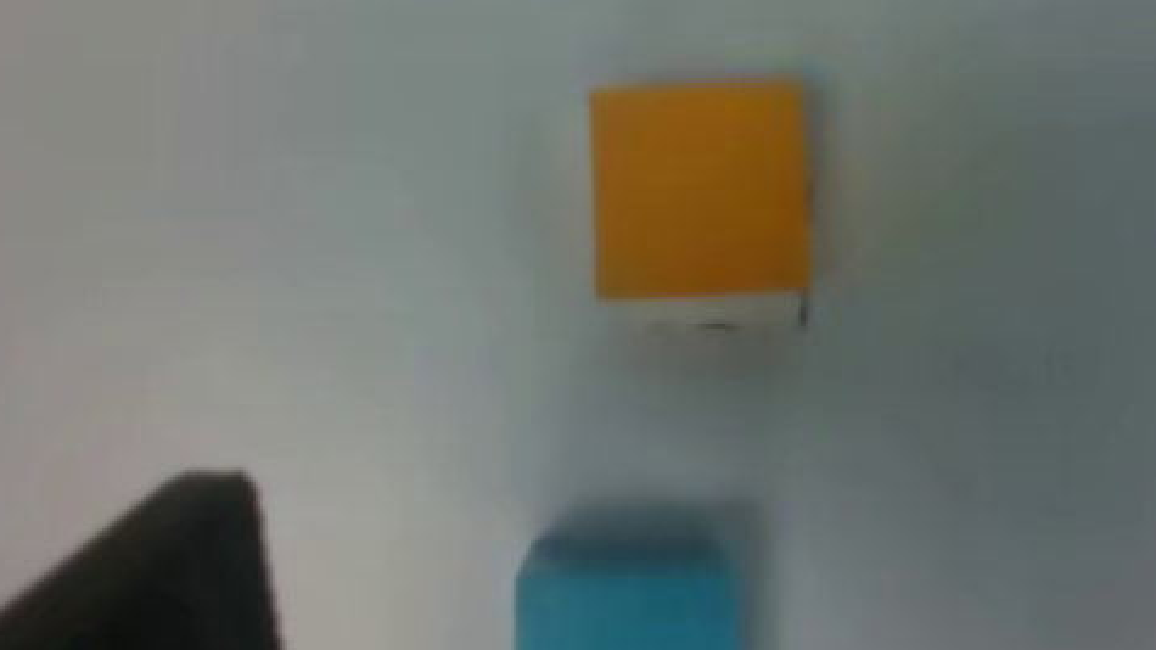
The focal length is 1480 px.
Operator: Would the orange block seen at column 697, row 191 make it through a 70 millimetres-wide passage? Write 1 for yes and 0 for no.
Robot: 1
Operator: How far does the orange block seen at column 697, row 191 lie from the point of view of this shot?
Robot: ~27.6 centimetres
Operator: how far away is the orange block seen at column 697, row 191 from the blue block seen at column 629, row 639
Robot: ~8.2 centimetres
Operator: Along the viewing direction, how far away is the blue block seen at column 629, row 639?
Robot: ~26.8 centimetres
